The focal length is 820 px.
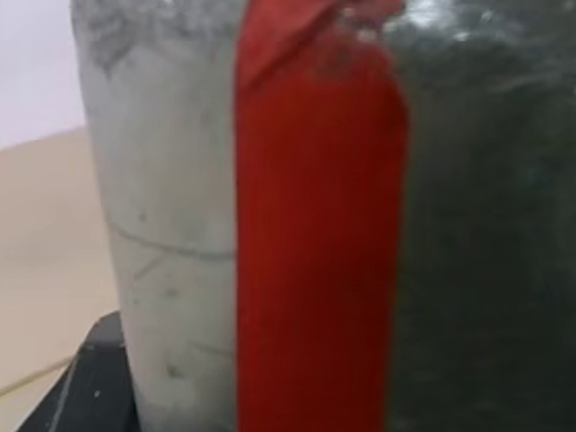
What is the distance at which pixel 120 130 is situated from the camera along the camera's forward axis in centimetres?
6.3

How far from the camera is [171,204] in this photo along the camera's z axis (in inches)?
2.39

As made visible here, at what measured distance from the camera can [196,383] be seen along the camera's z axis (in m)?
0.059

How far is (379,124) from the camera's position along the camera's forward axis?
6.0cm

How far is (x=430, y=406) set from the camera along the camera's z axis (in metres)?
0.057

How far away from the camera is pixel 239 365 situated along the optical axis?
0.057 meters

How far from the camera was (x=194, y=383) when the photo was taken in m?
0.059

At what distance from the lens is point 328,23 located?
0.059 m
